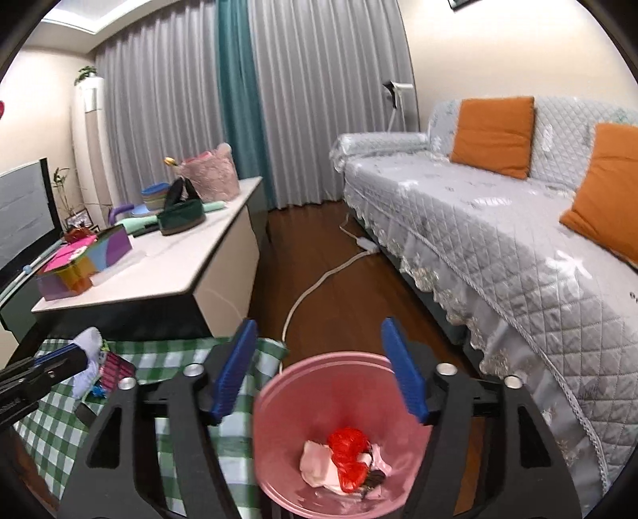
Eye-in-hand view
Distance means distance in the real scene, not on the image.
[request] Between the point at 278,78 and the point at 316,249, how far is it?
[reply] 5.1 feet
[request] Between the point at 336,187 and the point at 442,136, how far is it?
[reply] 3.5 feet
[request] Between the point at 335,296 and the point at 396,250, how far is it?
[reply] 1.0 feet
